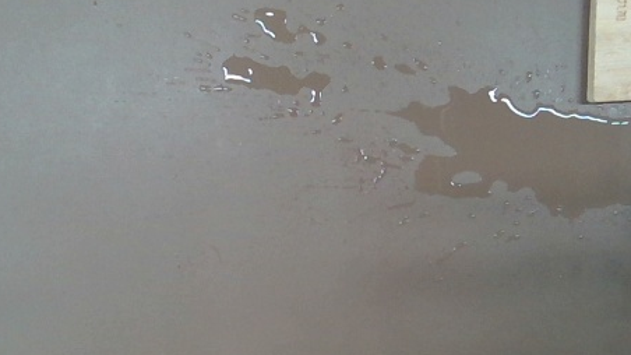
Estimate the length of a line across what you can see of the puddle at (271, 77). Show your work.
True span ≈ 11.6 cm
Edges: (222, 65), (322, 90)
Span in the image = √((322 - 222)² + (90 - 65)²) = 103 px
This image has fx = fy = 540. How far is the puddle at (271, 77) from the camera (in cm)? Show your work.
Distance = focal length × true span / span in the image = 540 × 11.6 / 103 = 60.8 cm
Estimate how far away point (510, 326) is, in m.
0.663
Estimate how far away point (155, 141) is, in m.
0.625
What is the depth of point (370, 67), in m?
0.606
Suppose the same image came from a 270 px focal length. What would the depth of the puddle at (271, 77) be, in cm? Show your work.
Distance = focal length × true span / span in the image = 270 × 11.6 / 103 = 30.4 cm
